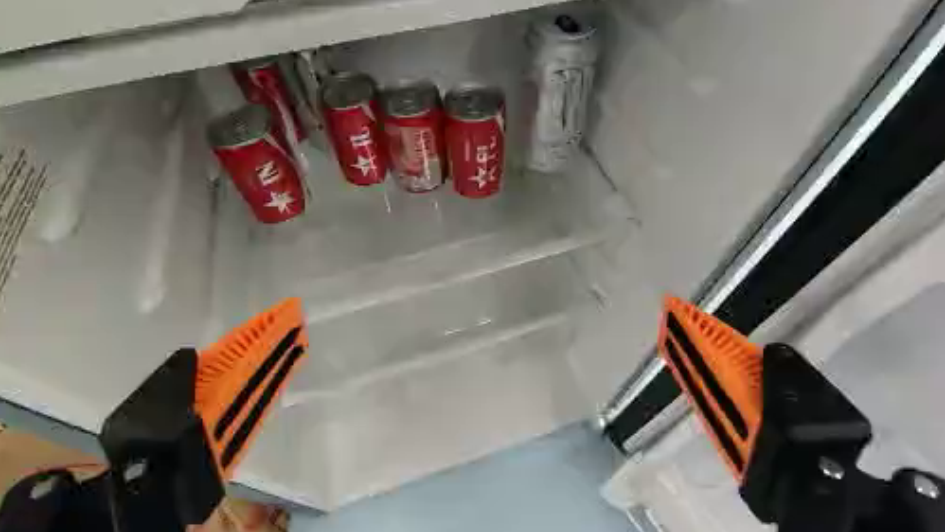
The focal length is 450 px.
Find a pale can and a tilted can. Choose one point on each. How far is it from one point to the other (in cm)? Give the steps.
Pale can: pixel (559, 93), depth ≈ 39.8 cm
Tilted can: pixel (256, 165), depth ≈ 38.3 cm
Difference across the image ≈ 26.8 cm
Depth difference = 39.8 − 38.3 = 1.5 cm
Distance = √(difference across the image² + depth difference²) = √(26.8² + 1.5²) = 26.8 cm
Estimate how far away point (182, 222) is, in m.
0.375
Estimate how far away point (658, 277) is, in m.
0.423
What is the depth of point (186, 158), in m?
0.409
